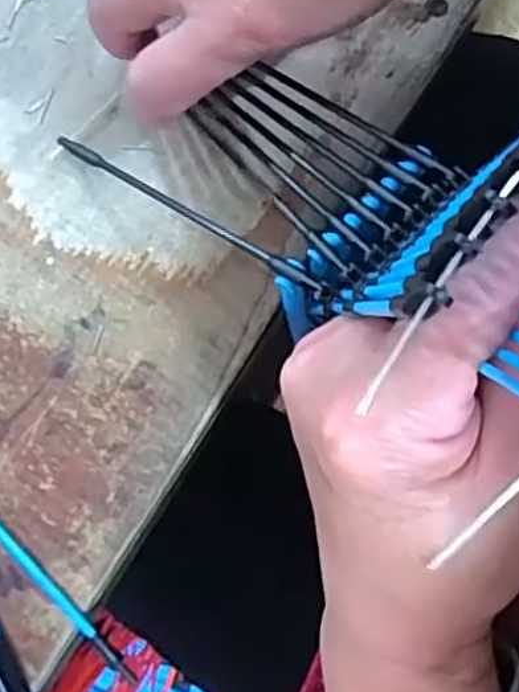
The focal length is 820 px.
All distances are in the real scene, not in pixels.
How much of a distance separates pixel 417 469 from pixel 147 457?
116 millimetres

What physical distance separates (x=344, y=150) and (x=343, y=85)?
0.048 meters

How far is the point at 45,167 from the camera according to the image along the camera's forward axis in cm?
28.8

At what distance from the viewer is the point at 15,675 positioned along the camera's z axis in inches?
10.31

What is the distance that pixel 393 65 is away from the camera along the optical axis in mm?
286

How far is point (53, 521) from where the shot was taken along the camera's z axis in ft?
0.890

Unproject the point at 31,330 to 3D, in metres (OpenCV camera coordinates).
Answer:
(-0.076, -0.006, 0.279)

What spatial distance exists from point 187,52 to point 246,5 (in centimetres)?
2.3

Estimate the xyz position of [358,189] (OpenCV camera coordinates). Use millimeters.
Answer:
(30, -48, 247)

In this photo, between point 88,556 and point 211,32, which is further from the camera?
point 88,556

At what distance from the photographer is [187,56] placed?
23.1 cm

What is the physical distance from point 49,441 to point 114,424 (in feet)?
0.070

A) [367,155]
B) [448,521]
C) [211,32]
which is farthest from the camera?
[367,155]

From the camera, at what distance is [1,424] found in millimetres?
276

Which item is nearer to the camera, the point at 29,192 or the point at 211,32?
the point at 211,32

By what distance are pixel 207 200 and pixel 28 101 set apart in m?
0.076

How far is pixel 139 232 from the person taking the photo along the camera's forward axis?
28.2 centimetres

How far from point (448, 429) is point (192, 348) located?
11.8 cm

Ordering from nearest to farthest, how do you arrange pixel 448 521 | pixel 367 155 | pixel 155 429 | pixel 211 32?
pixel 448 521 → pixel 211 32 → pixel 367 155 → pixel 155 429

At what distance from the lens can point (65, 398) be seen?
0.275m

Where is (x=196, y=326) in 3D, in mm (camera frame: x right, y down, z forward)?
(-21, -7, 277)

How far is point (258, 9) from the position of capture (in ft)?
0.722
